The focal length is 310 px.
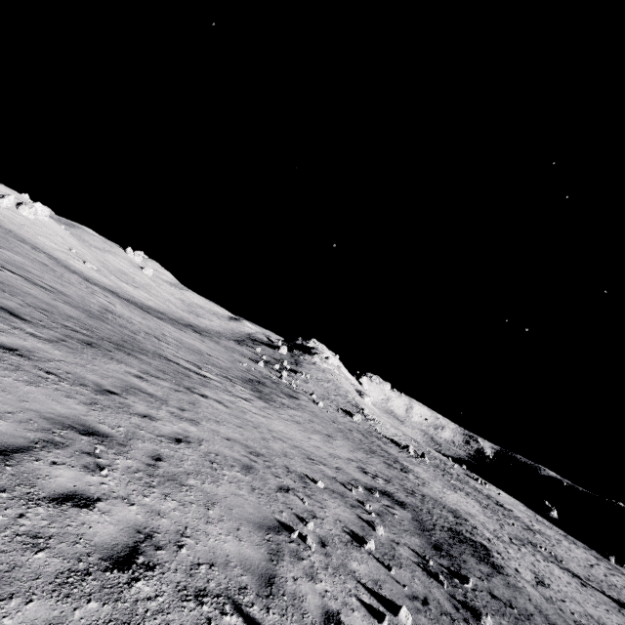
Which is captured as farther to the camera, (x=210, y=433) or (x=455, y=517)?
(x=455, y=517)

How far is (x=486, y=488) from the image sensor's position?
6881 centimetres

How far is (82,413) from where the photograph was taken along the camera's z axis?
6.13 metres

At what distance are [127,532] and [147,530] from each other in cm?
32

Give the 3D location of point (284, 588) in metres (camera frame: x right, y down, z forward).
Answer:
(-0.43, 4.27, 4.84)

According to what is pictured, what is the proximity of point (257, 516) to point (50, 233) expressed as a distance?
6782 centimetres

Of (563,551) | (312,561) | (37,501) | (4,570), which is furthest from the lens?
(563,551)

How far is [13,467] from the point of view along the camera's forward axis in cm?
388

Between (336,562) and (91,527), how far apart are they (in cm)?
505

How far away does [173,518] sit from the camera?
4.83 metres

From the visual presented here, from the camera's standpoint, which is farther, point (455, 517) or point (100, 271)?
point (100, 271)

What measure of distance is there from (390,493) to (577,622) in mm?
8445

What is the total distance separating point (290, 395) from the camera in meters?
39.4

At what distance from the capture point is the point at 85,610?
2.84 metres

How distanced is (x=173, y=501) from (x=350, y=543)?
5.14 m

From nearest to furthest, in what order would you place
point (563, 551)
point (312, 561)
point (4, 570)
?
point (4, 570), point (312, 561), point (563, 551)

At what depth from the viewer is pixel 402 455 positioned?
45.2m

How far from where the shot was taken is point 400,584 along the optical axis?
7.43 metres

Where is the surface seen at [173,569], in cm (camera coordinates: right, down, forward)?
(-173, 320, 388)

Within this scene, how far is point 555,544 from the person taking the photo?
1569 inches

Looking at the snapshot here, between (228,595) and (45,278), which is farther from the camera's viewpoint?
(45,278)

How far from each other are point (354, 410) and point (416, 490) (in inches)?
1899

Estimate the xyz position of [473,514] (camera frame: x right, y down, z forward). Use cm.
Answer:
(1442, 1810, 2805)
